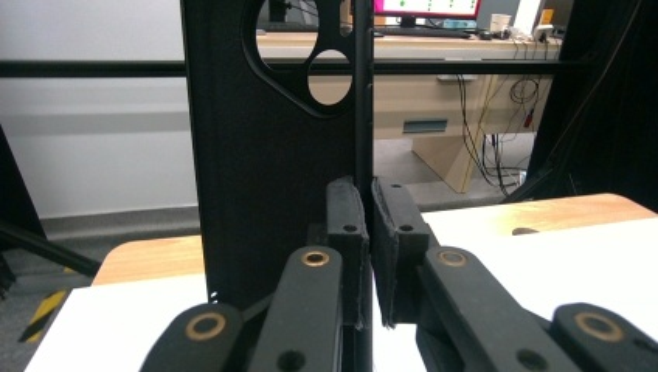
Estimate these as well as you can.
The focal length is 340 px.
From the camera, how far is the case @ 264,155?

Roughly 5.2 in

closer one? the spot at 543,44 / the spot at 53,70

The spot at 53,70

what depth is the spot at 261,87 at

Roughly 5.1 in

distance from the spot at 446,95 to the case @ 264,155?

Roughly 58.5 in

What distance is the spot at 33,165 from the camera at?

Roughly 47.9 in

